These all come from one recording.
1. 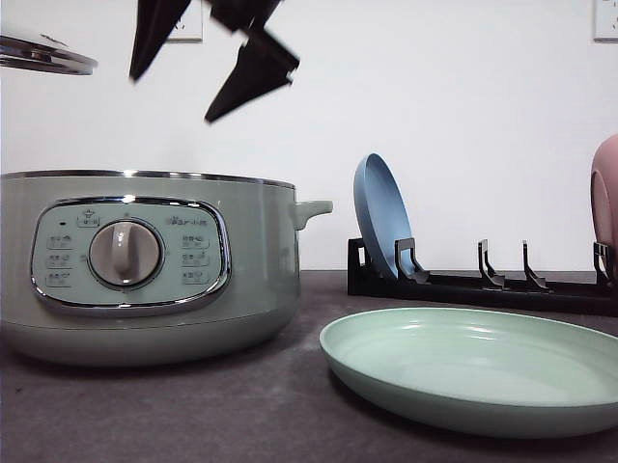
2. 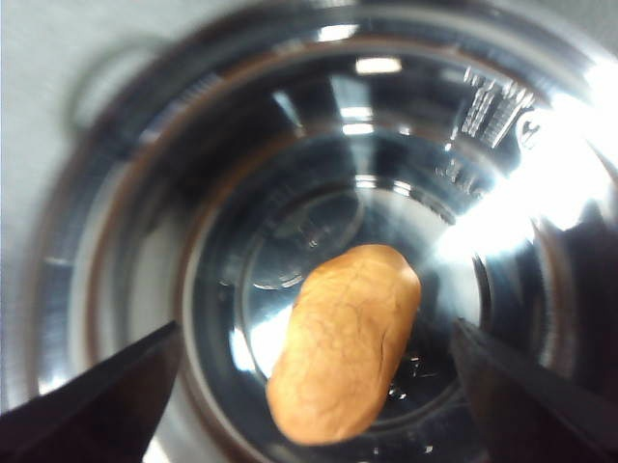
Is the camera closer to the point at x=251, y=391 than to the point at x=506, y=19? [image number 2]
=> no
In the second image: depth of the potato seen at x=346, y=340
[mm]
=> around 168 mm
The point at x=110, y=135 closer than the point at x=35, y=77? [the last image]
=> yes
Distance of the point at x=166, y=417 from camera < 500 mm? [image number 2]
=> yes
